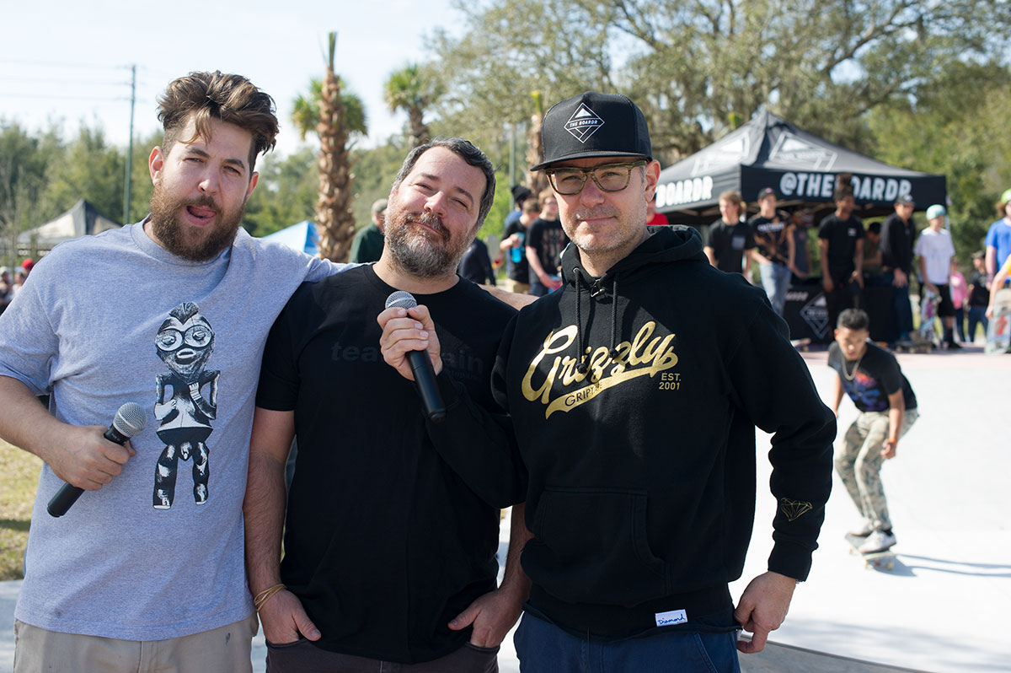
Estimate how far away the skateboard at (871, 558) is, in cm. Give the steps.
Edge pixels: (845, 539), (895, 562)
Real size ≈ 37.3 cm
Apparent size = √((895 - 845)² + (562 - 539)²) = 55 px
Focal length ≈ 780 px
Distance = focal length × real size / apparent size = 780 × 37.3 / 55 = 529.0 cm
